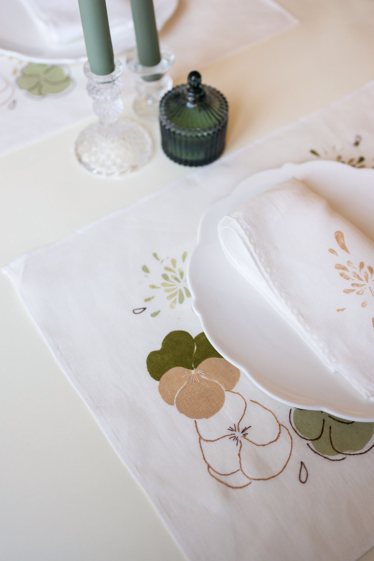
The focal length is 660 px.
What's the distance between the green glass jar located at column 193, row 123 and the crystal candlestick holder located at column 111, row 130?
A: 8.0 cm B: 12.8 cm C: 5.0 cm D: 3.1 cm
=> A
For my lab report, what is the width of the green glass jar?
A: 4.3 cm B: 7.9 cm C: 14.4 cm D: 2.3 cm
=> B
From this photo, how wide is the crystal candlestick holder located at column 111, row 130?
A: 5.5 cm B: 10.5 cm
=> A
What depth would a depth sensor at the camera report for the crystal candlestick holder located at column 111, row 130?
A: 57.9 cm B: 125.1 cm C: 270.5 cm D: 26.8 cm
=> A
What is the real-world size of the crystal candlestick holder located at column 111, row 130 at its longest?
A: 44.3 cm B: 21.2 cm C: 10.2 cm D: 92.6 cm
=> C
